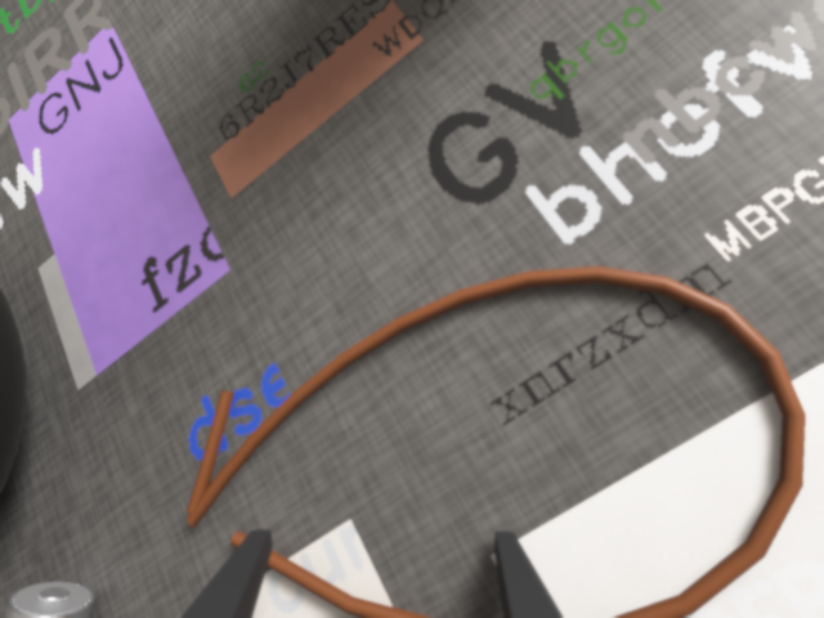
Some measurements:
- How far in the gripper's pointing direction does the spot at x=170, y=206 lie beyond the fingertips? Give it in cm. No need to be exact. Answer in a sentence.
- That'd be 8 centimeters.
- vertical distance from gripper axis to the spot at x=272, y=243 (gripper frame)? Give it in cm. No need to be exact. Answer in a sentence.
- That's 5 centimeters up, gripper frame.
- lateral/vertical alignment correction for the spot at x=804, y=358
Give it in cm. No need to be exact. Tell me briefly.
- Just 9 centimeters right and 4 centimeters up.
- How much should the claw move across and up or down to aim at the spot at x=170, y=206? Give it in cm. No need to be exact. Answer in a sentence.
- The offset is 8 centimeters left and 6 centimeters up.
- Is the spot at x=272, y=243 right of the gripper or left of it? Tell me briefly.
- left
- Please estimate how far the spot at x=272, y=243 lies ahead of the gripper tips along its pointing axis. Give it in cm. No need to be exact. Tell me briefly.
- Estimated 6 centimeters.
